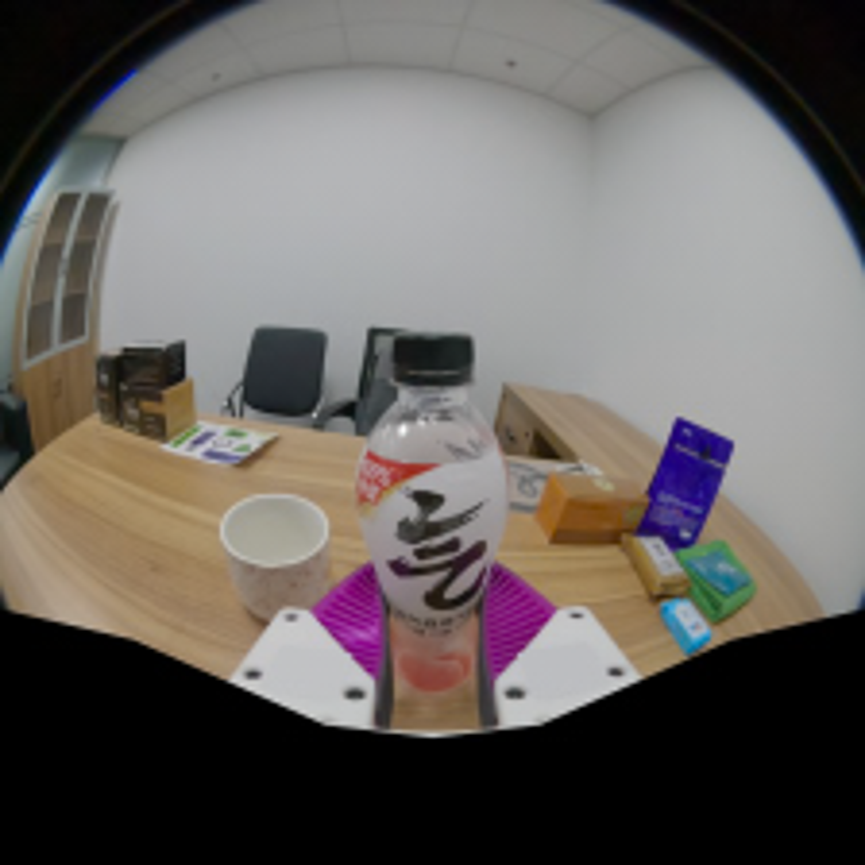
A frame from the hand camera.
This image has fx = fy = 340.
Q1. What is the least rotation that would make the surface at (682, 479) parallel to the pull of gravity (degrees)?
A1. 11 degrees.

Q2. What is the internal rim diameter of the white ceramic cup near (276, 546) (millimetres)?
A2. 85 millimeters.

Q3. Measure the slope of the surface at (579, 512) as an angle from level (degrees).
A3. 89 degrees.

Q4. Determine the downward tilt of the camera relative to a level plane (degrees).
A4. 21 degrees.

